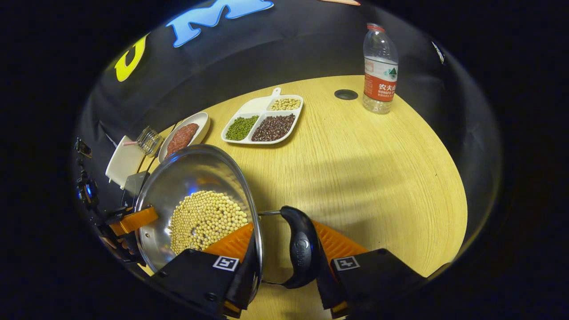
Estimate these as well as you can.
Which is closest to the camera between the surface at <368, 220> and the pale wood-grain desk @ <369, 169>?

The surface at <368, 220>.

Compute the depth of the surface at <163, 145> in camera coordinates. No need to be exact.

33 cm.

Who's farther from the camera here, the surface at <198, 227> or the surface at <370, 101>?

The surface at <370, 101>.

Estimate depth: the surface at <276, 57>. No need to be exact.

31 cm.

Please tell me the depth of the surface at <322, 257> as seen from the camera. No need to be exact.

7 cm.

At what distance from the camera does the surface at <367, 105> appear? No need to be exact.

22 cm.

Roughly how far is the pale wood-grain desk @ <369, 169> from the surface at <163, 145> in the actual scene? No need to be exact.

53 cm.

